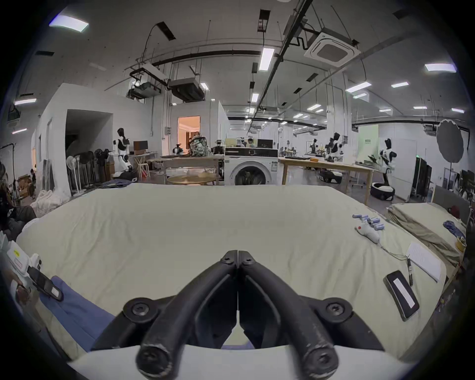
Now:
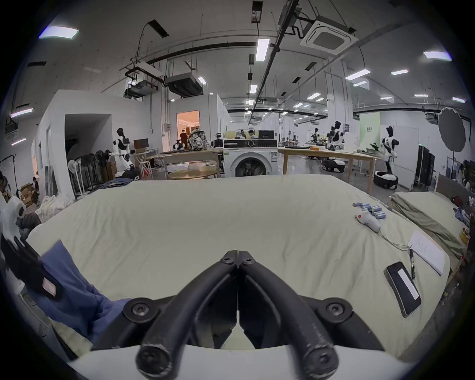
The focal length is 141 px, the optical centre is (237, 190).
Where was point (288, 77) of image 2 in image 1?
[289, 87]
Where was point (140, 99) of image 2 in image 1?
[142, 100]
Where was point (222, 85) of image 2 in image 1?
[224, 92]
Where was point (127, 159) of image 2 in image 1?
[126, 160]
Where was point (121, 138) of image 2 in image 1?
[121, 138]
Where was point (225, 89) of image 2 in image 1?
[226, 97]
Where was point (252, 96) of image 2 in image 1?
[253, 104]
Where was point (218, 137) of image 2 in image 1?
[218, 144]
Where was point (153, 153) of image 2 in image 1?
[152, 156]
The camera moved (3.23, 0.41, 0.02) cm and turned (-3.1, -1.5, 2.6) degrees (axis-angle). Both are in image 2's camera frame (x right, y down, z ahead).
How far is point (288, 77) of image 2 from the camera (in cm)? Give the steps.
Same point in image 1: (289, 87)
Lens distortion: too large to triangulate
Depth by eye ≈ 662.9 cm
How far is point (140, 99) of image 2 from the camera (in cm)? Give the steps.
Same point in image 1: (142, 100)
Lens distortion: too large to triangulate
Depth by eye ≈ 454.9 cm
